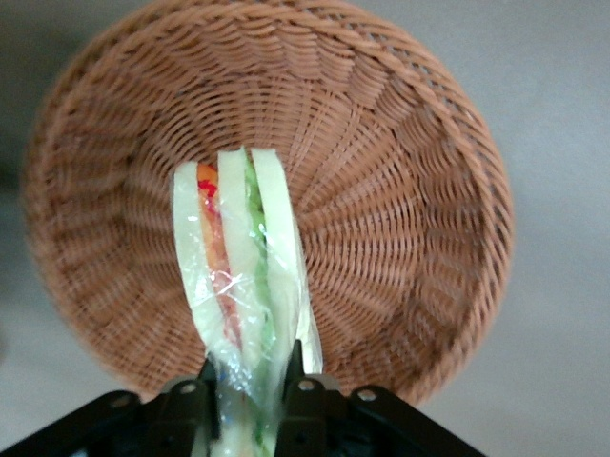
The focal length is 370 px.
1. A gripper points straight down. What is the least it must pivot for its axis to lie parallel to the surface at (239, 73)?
about 51 degrees
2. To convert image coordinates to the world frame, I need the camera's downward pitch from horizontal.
about 68 degrees
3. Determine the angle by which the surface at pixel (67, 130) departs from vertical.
about 32 degrees
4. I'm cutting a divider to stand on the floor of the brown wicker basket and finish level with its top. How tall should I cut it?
about 42 mm
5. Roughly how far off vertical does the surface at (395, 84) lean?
about 28 degrees
